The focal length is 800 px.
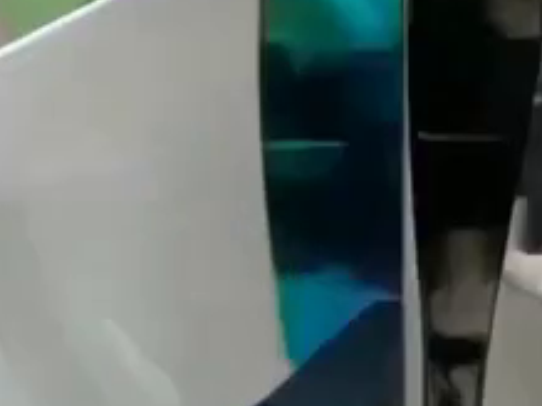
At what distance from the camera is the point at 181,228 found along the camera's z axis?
0.17 meters

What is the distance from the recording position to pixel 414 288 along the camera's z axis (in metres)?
0.11

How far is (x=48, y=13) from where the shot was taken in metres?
0.19

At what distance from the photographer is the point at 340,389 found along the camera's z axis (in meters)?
0.08

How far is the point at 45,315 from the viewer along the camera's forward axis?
18.1 centimetres

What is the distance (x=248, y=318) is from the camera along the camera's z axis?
17.5 cm

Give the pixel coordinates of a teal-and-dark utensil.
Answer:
(379, 211)

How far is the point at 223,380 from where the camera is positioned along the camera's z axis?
6.75 inches
